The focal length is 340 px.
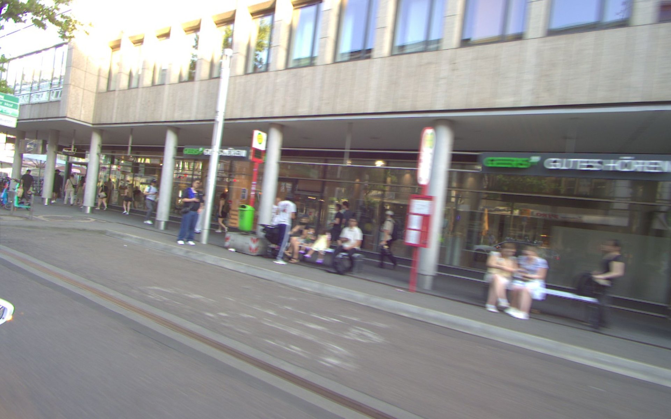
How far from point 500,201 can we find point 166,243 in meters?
13.8

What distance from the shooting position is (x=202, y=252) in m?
9.10

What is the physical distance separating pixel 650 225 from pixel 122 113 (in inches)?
754

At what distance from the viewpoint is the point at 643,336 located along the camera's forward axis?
6093mm

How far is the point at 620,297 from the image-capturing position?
873cm

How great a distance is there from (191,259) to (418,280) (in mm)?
5570

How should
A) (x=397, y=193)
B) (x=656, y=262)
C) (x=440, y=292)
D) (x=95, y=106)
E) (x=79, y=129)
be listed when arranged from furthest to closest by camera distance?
(x=79, y=129) → (x=95, y=106) → (x=397, y=193) → (x=656, y=262) → (x=440, y=292)

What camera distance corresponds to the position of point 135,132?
15136mm

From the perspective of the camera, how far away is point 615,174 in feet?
21.0

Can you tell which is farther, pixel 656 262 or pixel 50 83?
pixel 50 83

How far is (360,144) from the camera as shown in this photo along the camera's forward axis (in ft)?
38.3

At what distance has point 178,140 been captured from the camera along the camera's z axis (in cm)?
1560

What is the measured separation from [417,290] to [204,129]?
9363mm

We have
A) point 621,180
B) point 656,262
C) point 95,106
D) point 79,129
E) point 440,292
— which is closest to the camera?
point 621,180

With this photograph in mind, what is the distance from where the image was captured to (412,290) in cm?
733

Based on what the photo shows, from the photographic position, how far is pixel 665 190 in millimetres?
8842

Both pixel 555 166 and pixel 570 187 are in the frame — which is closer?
pixel 555 166

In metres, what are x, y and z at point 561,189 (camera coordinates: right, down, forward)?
(6.16, -0.78, 9.48)

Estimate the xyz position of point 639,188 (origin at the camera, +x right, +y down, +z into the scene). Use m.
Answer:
(9.14, -0.89, 10.42)

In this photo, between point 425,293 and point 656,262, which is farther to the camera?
point 656,262

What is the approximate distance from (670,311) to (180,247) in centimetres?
1239

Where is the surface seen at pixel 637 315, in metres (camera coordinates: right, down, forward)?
(7.28, 2.25, 8.35)

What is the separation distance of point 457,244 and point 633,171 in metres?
5.15
